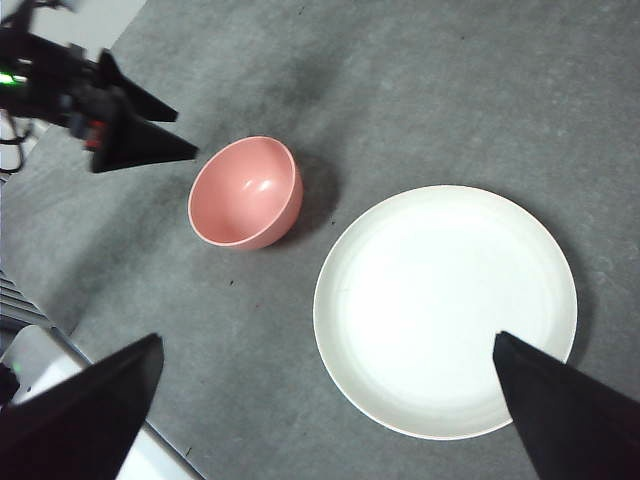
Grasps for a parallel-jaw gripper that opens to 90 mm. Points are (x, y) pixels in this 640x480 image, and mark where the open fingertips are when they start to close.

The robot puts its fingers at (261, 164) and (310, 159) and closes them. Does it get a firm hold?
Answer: No

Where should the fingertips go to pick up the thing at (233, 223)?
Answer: [[267, 217], [298, 251]]

